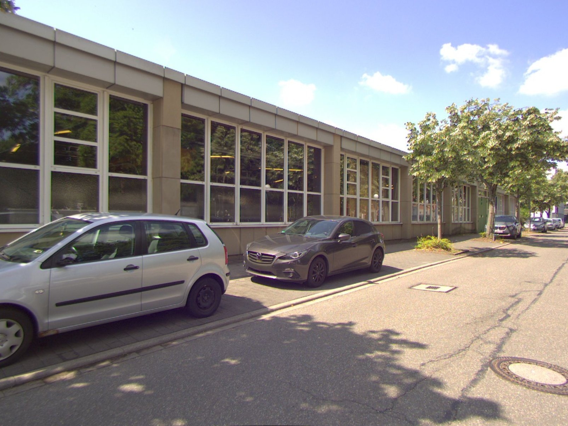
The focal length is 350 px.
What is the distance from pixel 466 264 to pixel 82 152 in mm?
25050

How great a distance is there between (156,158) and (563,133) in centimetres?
2115

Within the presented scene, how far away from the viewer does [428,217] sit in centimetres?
2438

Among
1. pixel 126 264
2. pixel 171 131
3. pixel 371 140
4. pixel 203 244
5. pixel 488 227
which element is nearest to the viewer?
pixel 126 264

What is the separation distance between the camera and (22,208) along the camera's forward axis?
272 inches

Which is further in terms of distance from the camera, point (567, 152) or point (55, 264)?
point (567, 152)

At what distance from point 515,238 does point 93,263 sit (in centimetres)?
2609

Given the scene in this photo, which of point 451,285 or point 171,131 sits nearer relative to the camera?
point 451,285

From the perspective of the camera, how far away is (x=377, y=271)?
9.38 meters

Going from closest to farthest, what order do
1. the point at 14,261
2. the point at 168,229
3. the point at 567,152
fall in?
the point at 14,261
the point at 168,229
the point at 567,152

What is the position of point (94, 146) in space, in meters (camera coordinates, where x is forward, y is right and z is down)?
(7.85, -4.31, -1.46)

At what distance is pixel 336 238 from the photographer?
8112 millimetres

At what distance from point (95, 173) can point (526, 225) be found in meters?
40.5

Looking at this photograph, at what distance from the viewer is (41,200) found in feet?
23.1

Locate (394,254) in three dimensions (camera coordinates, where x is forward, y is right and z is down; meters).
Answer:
(12.88, 4.03, 1.44)

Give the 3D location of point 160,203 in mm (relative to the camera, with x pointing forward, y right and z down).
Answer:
(8568, -3068, -220)

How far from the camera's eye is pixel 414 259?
38.2ft

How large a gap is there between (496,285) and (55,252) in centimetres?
803

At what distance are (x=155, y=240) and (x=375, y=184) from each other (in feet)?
48.2

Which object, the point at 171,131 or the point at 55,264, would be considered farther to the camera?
the point at 171,131

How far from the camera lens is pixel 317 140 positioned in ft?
46.9

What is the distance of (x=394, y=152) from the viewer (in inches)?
743

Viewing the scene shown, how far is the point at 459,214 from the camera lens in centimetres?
3017
